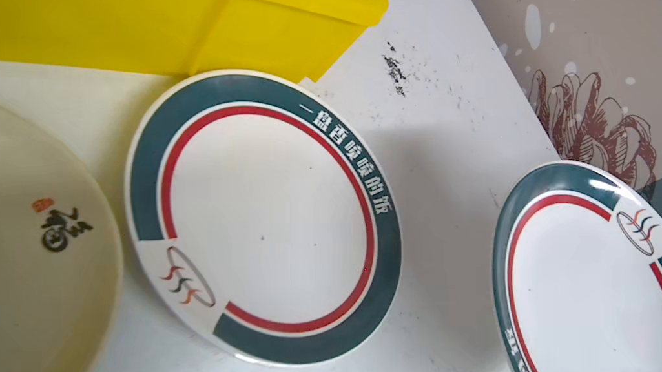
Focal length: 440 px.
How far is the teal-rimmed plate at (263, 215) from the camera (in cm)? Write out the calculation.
Real size ≈ 17.2 cm
Opposite edges: (263, 74), (263, 361)
Apparent size = 361 − 74 = 287 px
Depth = focal length × real size ÷ apparent size = 440 × 17.2 ÷ 287 = 26.4 cm
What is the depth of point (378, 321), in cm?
26.6
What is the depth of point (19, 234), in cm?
18.8
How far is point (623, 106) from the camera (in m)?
0.613
